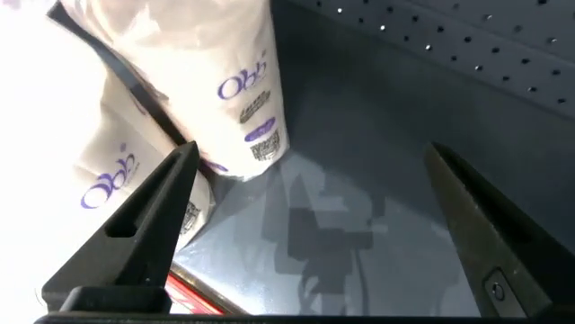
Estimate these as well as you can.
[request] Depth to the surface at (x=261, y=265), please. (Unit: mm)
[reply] Close to 227 mm.
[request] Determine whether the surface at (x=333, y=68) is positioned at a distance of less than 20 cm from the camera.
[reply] no
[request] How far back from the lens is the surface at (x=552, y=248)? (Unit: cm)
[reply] 7.2 cm or so.
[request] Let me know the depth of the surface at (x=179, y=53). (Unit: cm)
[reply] 11.8 cm or so.
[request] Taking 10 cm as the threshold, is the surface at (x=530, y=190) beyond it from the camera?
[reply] yes
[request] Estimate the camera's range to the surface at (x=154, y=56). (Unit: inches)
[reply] Around 4.6 in.
